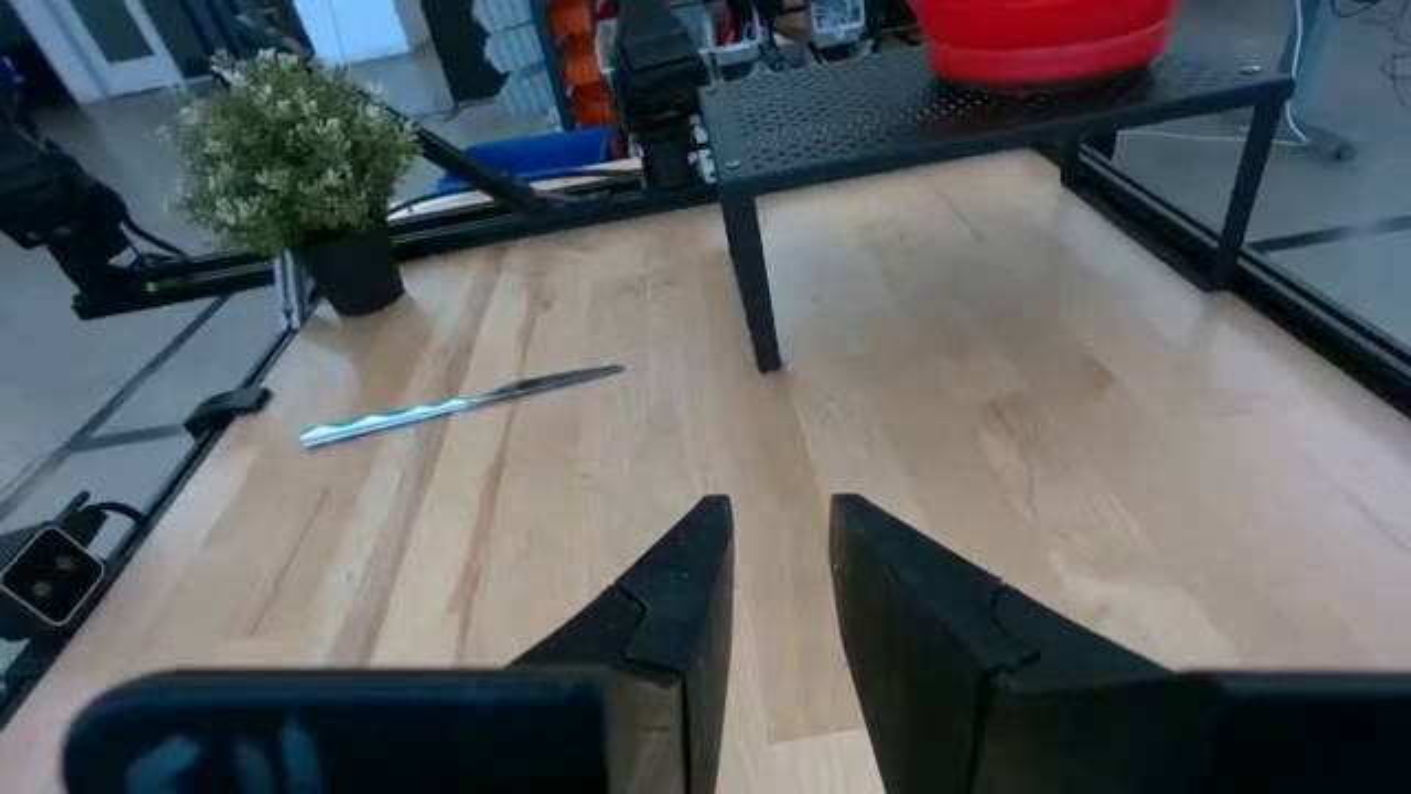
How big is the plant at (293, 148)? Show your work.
Physical span ~ 15.7 cm
Endpoints: (267, 253), (315, 63)
Span in pixels = sqrt((315 - 267)**2 + (253 - 63)**2) = 196 px
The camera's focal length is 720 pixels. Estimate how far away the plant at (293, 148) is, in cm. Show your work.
Depth = focal length * physical span / span in pixels = 720 * 15.7 / 196 = 57.7 cm
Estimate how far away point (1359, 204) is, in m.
2.057
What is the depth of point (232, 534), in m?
0.436
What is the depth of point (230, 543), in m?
0.431
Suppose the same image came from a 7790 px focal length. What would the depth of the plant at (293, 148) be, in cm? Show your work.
Depth = focal length * physical span / span in pixels = 7790 * 15.7 / 196 = 624.0 cm
